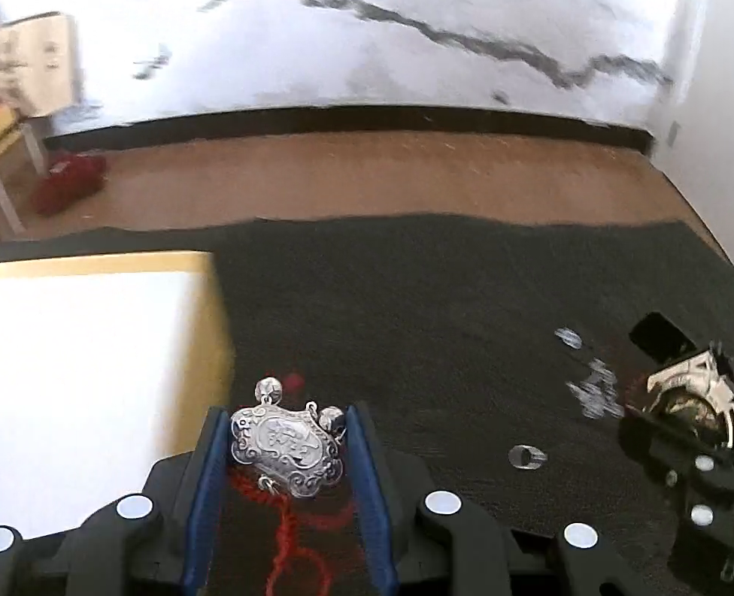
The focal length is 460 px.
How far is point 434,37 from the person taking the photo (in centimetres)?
135.7

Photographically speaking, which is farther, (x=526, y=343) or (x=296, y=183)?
(x=296, y=183)

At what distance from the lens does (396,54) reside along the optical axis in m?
1.39

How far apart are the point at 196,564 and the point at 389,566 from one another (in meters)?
0.03

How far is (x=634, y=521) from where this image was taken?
0.28 meters

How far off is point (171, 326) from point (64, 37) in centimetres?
144.1

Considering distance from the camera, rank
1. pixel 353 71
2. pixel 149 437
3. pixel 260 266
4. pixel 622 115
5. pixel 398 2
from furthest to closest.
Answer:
1. pixel 622 115
2. pixel 353 71
3. pixel 398 2
4. pixel 260 266
5. pixel 149 437

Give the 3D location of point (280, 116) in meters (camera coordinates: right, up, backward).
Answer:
(-0.278, 0.625, -1.483)

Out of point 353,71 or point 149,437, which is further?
point 353,71

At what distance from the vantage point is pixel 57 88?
1.13 meters

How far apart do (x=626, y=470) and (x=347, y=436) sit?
30.5cm

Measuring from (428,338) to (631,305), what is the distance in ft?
0.77

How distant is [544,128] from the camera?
161.3 cm

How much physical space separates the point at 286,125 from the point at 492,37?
0.80 m

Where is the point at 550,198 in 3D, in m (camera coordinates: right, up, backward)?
(0.590, 0.308, -1.365)

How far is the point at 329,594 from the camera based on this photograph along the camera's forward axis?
23.7 cm

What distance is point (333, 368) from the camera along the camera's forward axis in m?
0.35

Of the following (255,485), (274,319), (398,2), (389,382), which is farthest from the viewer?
(398,2)

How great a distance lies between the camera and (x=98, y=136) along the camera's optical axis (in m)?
1.40

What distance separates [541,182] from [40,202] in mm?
1623

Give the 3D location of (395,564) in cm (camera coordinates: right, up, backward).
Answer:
(0.7, -4.5, -6.9)

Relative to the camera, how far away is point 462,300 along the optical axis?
1.360 feet

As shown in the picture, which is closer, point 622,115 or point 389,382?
point 389,382
